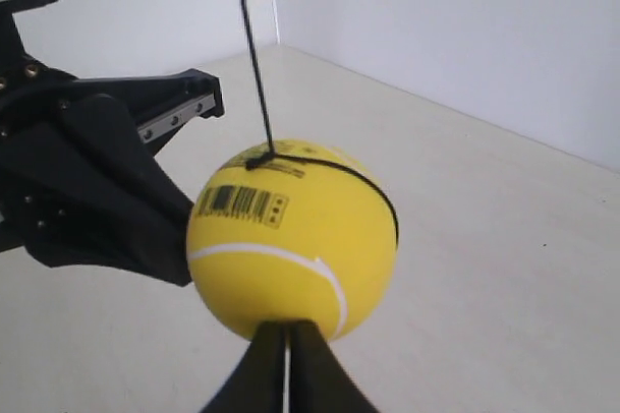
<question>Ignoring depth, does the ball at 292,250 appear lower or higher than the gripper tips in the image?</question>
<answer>higher</answer>
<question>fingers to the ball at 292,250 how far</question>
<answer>28 millimetres</answer>
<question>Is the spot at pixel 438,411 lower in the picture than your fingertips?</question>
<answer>yes</answer>
